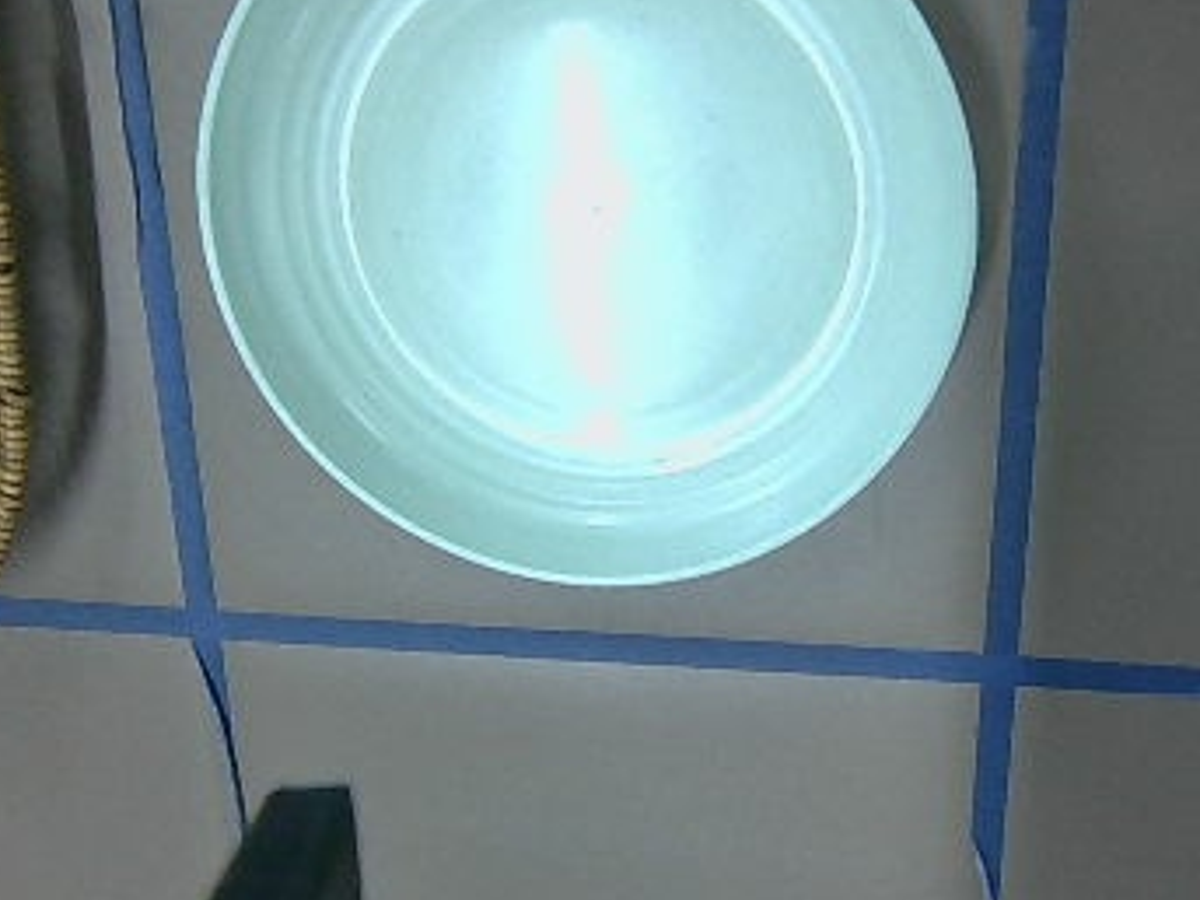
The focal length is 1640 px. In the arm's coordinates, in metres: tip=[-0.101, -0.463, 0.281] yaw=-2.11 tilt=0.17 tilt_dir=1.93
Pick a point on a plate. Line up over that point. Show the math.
Plate: pixel (586, 169)
Going straight down, the gripper lands at: (909, 226)
Offset right in the picture ~ -0.083 m
Offset up in the picture ~ 0.012 m
Picture right, in the arm's axes = (cos(yaw), sin(yaw)) = (cos(-2.11), sin(-2.11)) = (-0.513, -0.858)
Picture up, in the arm's axes = (-sin(yaw), cos(yaw)) = (0.858, -0.513)
Move = offset right * picture right + offset up * picture up = -0.083 * (-0.513, -0.858) + 0.012 * (0.858, -0.513) = (0.053, 0.065) m
New position = tip + move = (-0.101, -0.463) + (0.053, 0.065) = (-0.048, -0.398) m
Length of the move = sqrt(0.053**2 + 0.065**2) = 0.084 m
Lined up already (within 0.02 m)? 0.084 >= 0.02, so no
